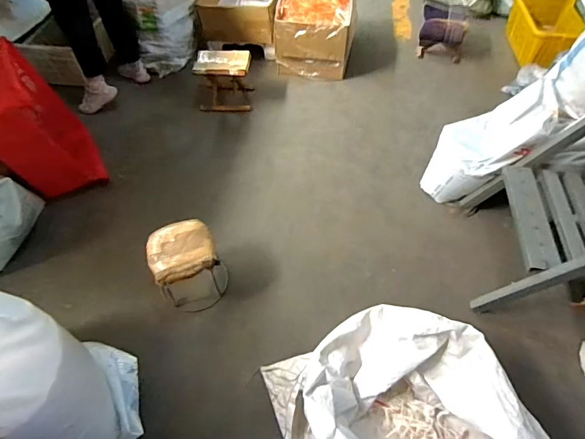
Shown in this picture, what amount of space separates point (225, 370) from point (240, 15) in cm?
178.9

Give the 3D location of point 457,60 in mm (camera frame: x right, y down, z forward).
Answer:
(948, -916, 2294)

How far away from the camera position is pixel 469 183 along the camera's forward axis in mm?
1628

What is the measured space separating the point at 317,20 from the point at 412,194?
104.4 centimetres

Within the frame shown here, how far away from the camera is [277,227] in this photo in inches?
68.08

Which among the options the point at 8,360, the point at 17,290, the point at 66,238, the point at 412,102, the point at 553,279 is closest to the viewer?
the point at 8,360

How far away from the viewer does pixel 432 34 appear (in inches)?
86.82

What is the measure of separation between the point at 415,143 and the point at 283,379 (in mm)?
1256

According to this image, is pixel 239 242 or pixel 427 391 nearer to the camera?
pixel 427 391

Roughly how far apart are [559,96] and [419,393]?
4.208ft

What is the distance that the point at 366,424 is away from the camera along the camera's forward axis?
1.28 meters

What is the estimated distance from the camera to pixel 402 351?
1.27 metres

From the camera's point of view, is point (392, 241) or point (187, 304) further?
point (392, 241)

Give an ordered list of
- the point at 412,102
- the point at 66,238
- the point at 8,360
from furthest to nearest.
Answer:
the point at 412,102
the point at 66,238
the point at 8,360

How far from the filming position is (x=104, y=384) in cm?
113.2

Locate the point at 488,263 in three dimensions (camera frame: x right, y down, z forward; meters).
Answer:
(0.766, 0.171, 1.556)

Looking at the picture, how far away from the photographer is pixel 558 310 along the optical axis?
153.9 cm

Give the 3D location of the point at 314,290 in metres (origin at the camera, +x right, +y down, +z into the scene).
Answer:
(0.087, 0.281, 1.588)

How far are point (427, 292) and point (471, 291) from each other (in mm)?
164

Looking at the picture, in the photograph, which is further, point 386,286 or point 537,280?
point 386,286

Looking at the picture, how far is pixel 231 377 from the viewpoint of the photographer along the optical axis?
1386mm

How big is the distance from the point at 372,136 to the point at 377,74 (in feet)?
1.47

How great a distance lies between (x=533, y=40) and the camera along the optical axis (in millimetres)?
2111
